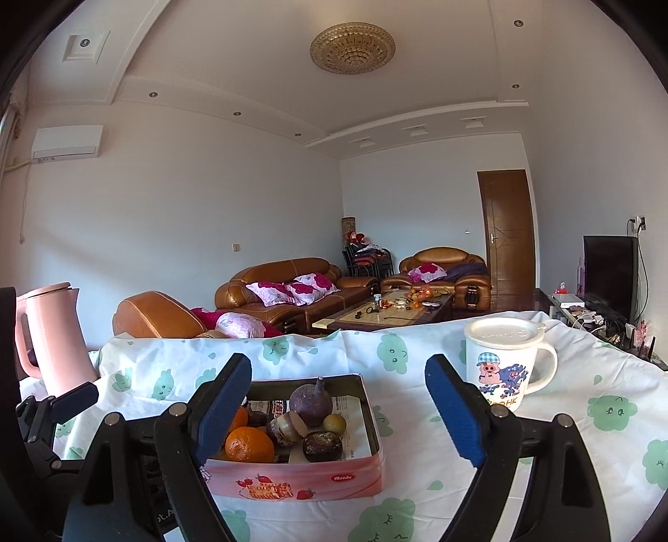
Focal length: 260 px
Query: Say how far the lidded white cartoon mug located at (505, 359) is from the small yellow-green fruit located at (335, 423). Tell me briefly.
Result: ~0.19 m
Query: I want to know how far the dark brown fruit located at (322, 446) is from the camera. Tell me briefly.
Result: Depth: 0.20 m.
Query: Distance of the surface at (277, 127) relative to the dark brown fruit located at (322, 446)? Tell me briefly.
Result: ~3.95 m
